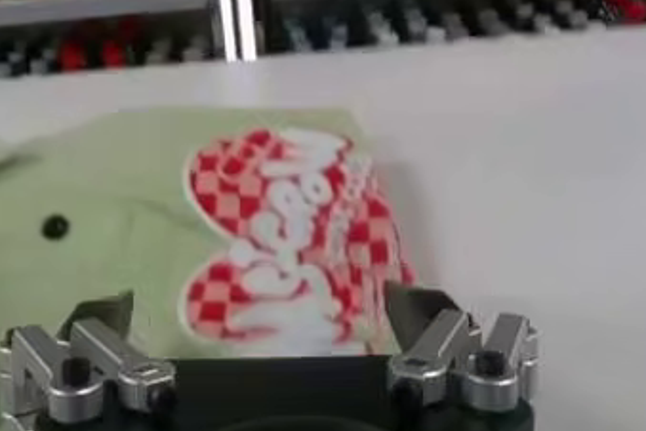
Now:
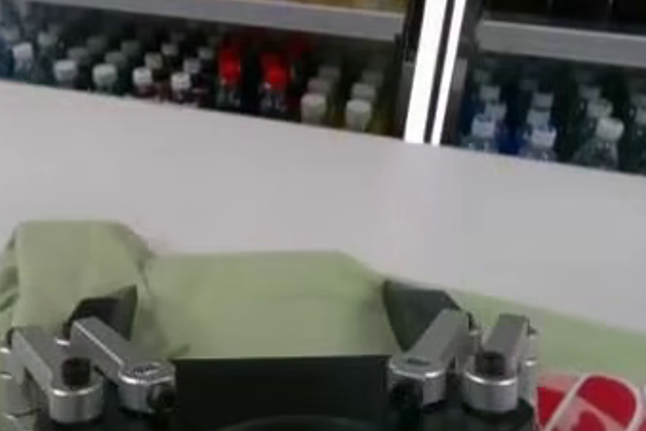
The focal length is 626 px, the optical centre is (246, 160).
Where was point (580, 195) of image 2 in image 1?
[301, 68]
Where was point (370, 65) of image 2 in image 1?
[197, 31]
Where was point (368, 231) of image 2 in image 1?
hidden
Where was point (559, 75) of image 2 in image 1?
[351, 8]
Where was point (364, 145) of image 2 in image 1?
[159, 71]
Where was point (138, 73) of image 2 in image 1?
out of view
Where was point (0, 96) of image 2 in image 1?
out of view
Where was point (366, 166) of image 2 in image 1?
[160, 83]
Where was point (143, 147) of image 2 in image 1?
out of view
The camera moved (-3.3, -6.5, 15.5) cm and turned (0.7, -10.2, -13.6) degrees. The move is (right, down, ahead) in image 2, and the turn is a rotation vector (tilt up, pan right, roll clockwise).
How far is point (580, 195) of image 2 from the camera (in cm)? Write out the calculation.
Same point in image 1: (301, 68)
Lens distortion: small
Corrected for the turn = (301, 68) rotated by (-0.7, 10.2, 13.6) degrees = (435, 102)
Shift in x = 435 - 580 = -145 px
Pixels from centre = 435 - 246 = 189 px
Depth = (focal length · move right - pixels from centre · move ahead) / shift = (626 · (-3.3) - 189 · 15.5) / (-145) = (-2065.8 - 2929.5) / (-145) = -4995.3 / (-145) = 34.5 cm
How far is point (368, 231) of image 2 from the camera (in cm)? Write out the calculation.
Same point in image 1: hidden, so can't triangulate
Estimated depth ≈ 30.7 cm
